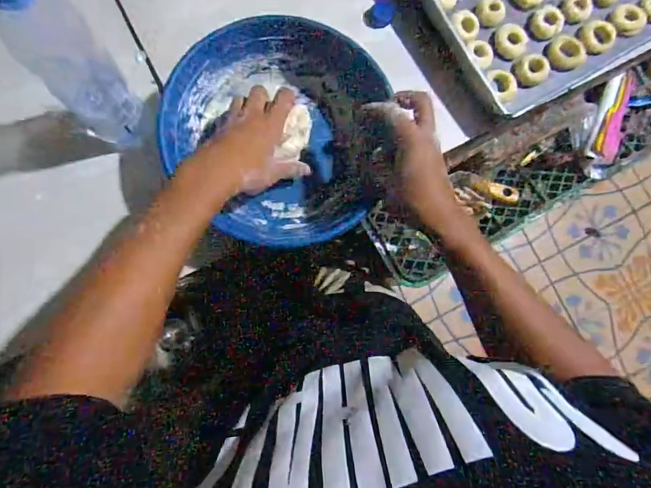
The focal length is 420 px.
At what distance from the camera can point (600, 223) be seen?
1.617 meters

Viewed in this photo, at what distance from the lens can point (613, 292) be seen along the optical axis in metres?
1.590

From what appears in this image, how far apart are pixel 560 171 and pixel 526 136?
0.129 m

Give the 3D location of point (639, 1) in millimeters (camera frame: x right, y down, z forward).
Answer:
(461, -357, 617)

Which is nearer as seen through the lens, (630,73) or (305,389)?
(305,389)

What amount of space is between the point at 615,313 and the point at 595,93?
1.167 m

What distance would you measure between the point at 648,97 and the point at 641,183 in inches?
40.57

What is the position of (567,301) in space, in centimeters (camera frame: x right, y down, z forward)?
(88.9, 21.1, 154.6)

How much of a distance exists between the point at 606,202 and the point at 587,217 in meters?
0.085

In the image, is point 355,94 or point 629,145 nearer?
point 355,94

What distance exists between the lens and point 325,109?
541mm

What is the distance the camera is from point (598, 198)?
160.3cm

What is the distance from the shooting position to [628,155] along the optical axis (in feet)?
2.562

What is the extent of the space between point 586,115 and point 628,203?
1124mm

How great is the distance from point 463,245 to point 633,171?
1594mm

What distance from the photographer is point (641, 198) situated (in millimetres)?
1604

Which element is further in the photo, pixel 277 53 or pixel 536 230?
pixel 536 230

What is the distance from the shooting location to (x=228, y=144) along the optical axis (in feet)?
1.390

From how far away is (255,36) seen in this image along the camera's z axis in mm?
494

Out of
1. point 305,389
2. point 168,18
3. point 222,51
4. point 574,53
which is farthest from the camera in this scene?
point 168,18

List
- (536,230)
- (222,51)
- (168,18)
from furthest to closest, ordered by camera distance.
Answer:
(536,230) > (168,18) > (222,51)

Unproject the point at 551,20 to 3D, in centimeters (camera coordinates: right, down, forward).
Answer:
(31.1, -30.8, 57.6)

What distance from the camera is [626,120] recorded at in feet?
2.596
